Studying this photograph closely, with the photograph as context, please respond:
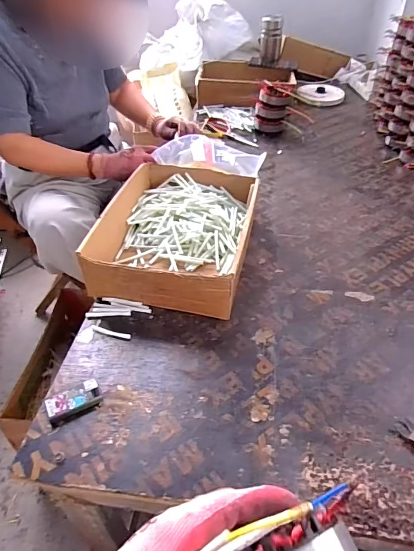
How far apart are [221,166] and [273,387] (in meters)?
0.539

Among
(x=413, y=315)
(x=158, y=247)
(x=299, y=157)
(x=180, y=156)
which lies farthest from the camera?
(x=299, y=157)

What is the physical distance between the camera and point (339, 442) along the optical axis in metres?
0.477

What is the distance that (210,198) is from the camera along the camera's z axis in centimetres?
78.2

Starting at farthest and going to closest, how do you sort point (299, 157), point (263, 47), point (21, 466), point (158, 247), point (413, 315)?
point (263, 47) > point (299, 157) > point (158, 247) > point (413, 315) > point (21, 466)

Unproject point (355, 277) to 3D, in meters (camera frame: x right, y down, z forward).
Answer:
(0.261, 0.004, 0.703)

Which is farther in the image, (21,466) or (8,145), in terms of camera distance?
(8,145)

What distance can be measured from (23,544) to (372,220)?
1.053 m

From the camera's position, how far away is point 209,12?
1.420 meters

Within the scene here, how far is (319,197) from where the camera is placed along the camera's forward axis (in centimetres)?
89.6

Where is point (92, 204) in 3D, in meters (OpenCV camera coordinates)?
(-0.287, -0.178, 1.002)

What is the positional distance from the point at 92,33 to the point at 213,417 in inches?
36.40

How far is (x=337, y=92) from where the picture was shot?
134.5 cm

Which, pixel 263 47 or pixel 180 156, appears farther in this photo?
pixel 263 47

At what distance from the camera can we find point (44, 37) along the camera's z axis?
2.871 feet

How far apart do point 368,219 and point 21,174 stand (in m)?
0.846

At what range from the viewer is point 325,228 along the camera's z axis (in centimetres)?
81.0

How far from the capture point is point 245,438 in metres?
0.476

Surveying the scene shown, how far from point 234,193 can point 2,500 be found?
0.913m

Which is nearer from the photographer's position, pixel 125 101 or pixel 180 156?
pixel 180 156

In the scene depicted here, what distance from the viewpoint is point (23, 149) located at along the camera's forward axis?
893mm

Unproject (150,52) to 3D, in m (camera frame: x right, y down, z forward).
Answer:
(-0.218, -0.858, 1.545)

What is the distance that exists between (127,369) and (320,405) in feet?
0.861
